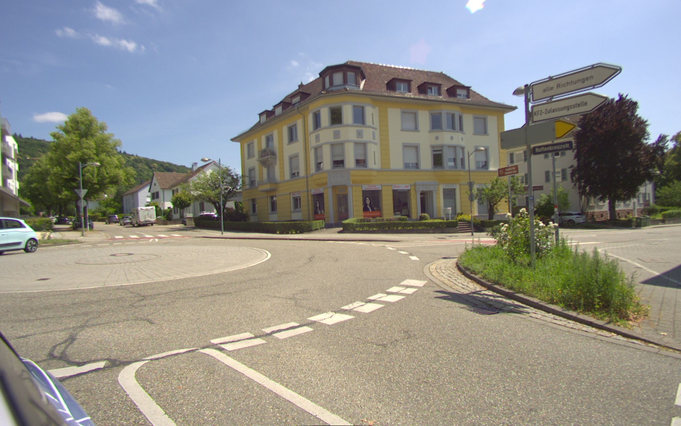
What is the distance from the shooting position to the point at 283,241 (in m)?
19.9

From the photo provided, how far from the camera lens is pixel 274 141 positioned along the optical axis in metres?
37.0

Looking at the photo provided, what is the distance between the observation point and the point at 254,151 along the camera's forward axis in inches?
1604

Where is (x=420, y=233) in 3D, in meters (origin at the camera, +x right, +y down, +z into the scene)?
(6.13, 1.51, 25.57)

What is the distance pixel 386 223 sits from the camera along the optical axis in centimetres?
2495

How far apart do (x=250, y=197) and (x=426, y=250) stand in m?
31.6

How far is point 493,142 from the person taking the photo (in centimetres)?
3560

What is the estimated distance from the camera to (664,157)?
35.9 meters

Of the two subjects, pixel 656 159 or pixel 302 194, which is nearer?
pixel 302 194

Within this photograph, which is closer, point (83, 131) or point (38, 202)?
point (83, 131)

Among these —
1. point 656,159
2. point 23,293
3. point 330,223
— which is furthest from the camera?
point 656,159

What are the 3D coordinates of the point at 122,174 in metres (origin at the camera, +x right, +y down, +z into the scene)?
(-23.74, -4.06, 39.49)

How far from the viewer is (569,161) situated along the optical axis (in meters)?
42.1

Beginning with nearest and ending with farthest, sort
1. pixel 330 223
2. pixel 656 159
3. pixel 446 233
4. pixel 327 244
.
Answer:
pixel 327 244 → pixel 446 233 → pixel 330 223 → pixel 656 159

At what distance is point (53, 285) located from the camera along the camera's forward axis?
7.72 m

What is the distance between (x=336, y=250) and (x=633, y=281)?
33.3 ft

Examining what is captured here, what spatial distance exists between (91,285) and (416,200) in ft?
89.8

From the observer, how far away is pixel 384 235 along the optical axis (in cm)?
2310

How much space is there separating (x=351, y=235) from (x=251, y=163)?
74.1 feet

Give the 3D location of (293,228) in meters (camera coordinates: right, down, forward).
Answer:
(-2.88, 1.11, 24.65)

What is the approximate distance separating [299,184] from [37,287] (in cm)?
2654

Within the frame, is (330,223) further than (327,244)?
Yes

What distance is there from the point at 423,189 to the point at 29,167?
8096 cm
